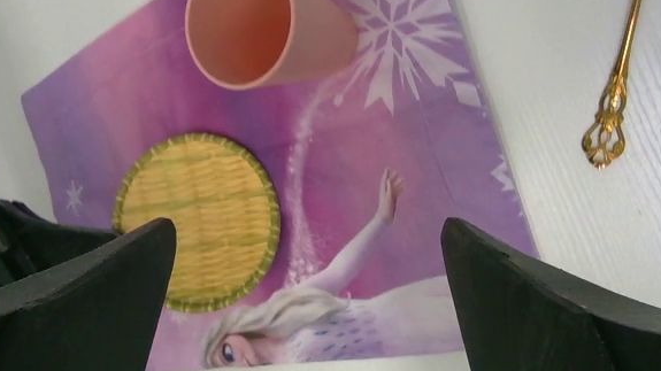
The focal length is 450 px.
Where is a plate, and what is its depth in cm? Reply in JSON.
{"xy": [198, 221], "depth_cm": 48.1}
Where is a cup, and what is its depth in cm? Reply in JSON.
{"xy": [256, 20], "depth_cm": 35.8}
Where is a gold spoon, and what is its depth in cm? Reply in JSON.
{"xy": [633, 13], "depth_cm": 28.8}
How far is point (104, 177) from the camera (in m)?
0.551
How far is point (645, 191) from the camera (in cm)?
29.9
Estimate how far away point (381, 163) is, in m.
0.381
